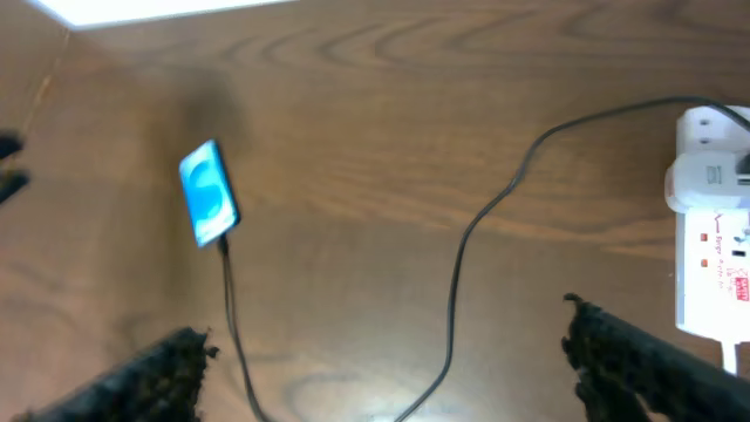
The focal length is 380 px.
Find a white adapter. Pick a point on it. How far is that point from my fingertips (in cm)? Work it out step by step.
Where the fingertips would meet: pixel (370, 348), depth ≈ 9.5 cm
White adapter: pixel (707, 183), depth ≈ 30.6 cm
Ahead = object depth - fingertip depth = 30.6 - 9.5 = 21.1 cm
Right of the fingertips ≈ 27.3 cm
Down from the fingertips ≈ -5.6 cm
Straight-line distance = sqrt(ahead^2 + right^2 + down^2) = sqrt(21.1^2 + 27.3^2 + (-5.6)^2) = 35.0 cm
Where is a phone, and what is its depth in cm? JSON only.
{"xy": [209, 197], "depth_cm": 56.4}
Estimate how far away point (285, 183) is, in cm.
53.1
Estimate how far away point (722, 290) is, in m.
0.31
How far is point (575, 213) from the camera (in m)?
0.39
